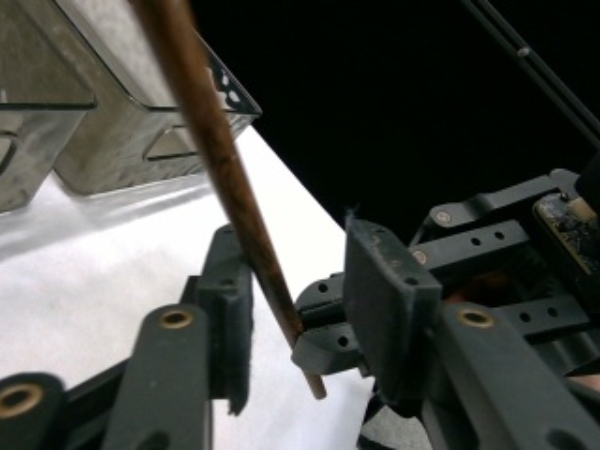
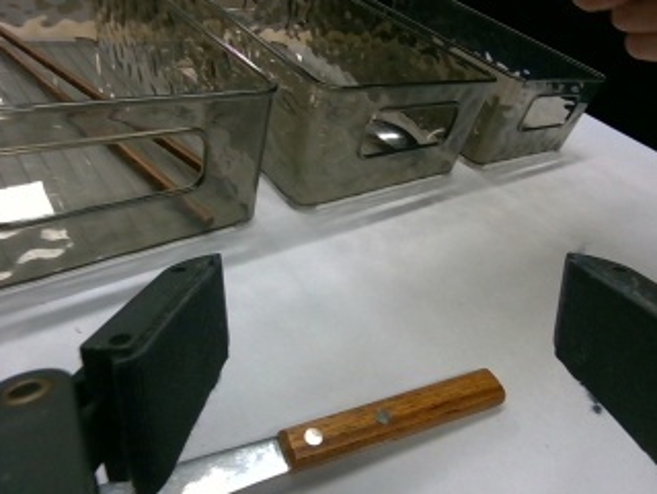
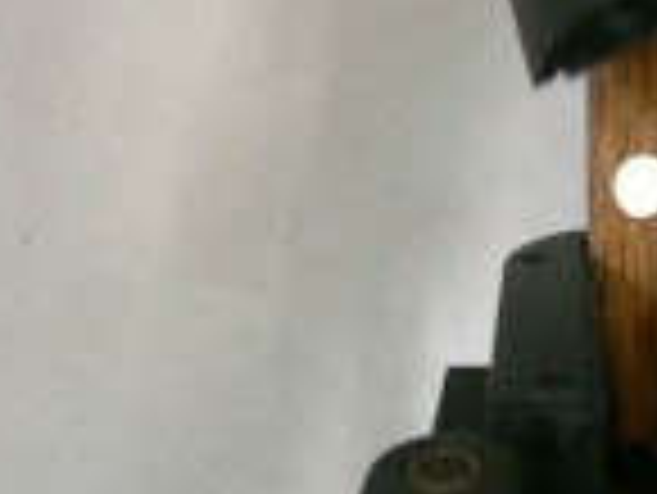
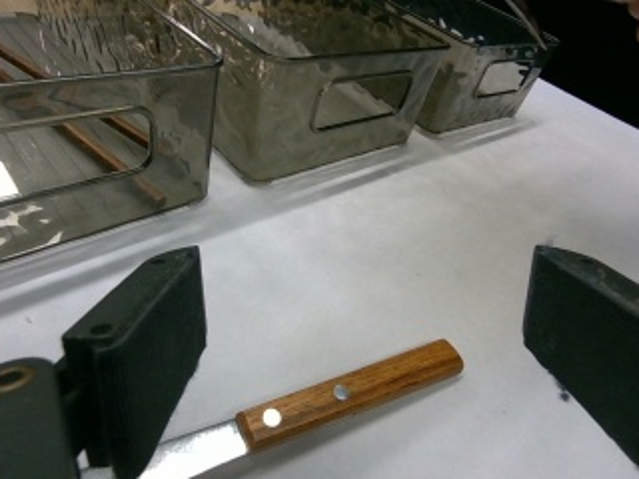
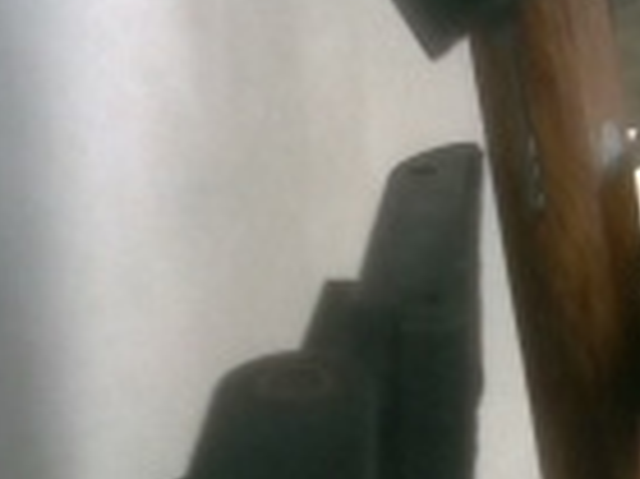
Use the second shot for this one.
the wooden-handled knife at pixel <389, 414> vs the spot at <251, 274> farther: the spot at <251, 274>
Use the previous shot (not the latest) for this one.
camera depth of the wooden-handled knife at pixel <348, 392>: 157 mm
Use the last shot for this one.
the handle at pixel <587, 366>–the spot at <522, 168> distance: 16 mm
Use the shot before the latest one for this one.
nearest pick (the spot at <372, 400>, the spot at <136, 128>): the spot at <372, 400>
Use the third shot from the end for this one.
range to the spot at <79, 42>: 170 mm
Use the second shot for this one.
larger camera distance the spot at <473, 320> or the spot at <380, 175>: the spot at <380, 175>
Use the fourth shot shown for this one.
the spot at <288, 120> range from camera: 233 mm
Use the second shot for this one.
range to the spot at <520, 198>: 342 mm
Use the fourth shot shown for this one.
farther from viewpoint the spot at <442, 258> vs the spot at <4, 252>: the spot at <442, 258>
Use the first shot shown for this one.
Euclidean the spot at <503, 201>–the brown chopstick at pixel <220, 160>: 123 mm
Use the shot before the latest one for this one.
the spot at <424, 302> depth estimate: 217 mm
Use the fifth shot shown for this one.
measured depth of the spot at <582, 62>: 76 mm
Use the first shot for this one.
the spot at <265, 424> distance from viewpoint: 238 mm
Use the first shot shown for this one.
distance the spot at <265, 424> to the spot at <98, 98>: 205 mm
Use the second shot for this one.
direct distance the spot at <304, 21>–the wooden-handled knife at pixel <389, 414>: 432 mm
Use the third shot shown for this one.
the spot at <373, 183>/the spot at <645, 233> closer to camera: the spot at <645, 233>
